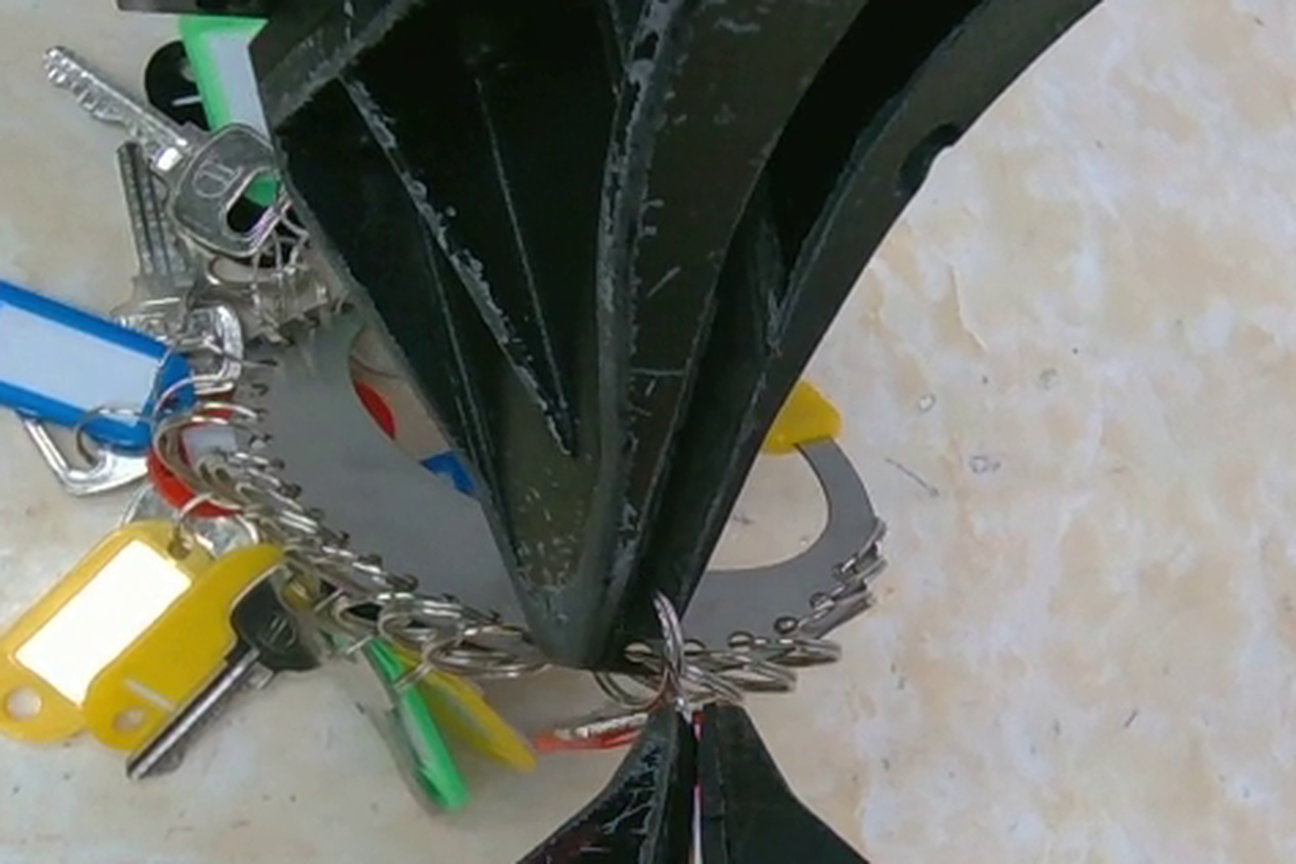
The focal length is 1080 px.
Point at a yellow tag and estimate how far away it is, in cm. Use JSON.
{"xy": [36, 671], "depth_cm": 19.9}
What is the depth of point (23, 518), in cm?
20.1
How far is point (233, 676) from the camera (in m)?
0.21
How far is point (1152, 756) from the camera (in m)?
0.33
